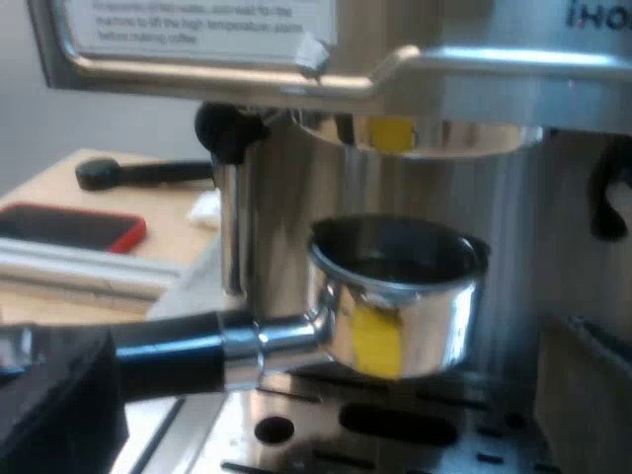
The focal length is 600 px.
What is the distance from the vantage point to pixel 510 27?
0.134 metres

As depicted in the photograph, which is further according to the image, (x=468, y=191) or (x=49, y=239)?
(x=49, y=239)

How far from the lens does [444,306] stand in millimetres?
193

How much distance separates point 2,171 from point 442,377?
742 millimetres

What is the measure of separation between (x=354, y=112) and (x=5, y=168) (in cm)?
82.1

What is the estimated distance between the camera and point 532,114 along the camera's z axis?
0.468ft

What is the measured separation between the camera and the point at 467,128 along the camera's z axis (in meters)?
0.168

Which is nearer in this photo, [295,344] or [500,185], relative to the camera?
[295,344]

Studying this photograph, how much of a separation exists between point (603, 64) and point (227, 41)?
0.088 m

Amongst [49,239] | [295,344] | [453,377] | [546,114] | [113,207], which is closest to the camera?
[546,114]

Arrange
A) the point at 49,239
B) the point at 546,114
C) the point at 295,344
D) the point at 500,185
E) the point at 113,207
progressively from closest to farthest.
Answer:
the point at 546,114 → the point at 295,344 → the point at 500,185 → the point at 49,239 → the point at 113,207

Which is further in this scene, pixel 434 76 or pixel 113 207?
pixel 113 207

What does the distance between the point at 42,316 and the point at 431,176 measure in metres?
0.329

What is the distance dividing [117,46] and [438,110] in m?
0.085

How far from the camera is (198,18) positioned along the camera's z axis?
0.151 meters

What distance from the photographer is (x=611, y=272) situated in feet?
0.899

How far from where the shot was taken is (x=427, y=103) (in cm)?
14.7

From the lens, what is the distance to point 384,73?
0.146 metres

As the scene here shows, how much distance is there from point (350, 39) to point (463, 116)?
0.033 m

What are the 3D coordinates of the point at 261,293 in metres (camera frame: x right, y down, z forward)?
(-0.034, 0.025, 0.324)

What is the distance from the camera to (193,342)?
0.195 metres

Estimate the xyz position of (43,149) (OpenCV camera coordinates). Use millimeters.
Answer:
(-377, -132, 817)

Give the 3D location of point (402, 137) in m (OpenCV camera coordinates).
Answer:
(0.022, -0.031, 0.171)
